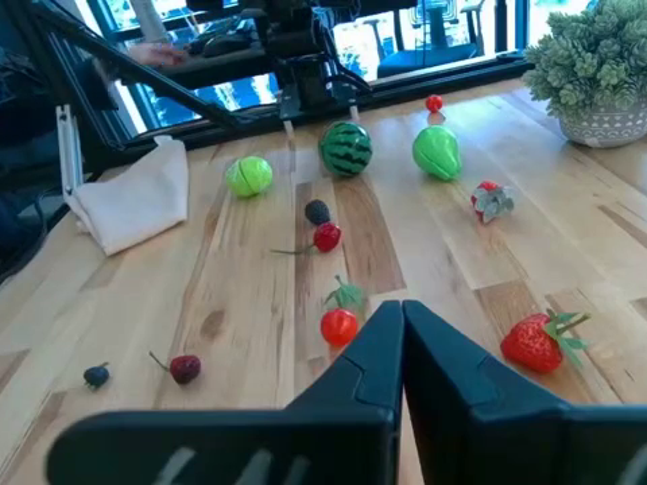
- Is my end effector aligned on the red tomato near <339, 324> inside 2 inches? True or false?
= False.
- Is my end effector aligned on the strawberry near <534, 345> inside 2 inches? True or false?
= False.
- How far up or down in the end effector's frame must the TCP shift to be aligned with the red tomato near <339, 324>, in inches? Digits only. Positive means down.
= 3.8
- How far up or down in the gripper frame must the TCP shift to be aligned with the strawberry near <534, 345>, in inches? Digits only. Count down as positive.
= 3.3
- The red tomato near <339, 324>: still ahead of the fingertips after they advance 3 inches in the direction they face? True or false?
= True.
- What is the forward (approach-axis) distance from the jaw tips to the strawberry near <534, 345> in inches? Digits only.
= 4.4
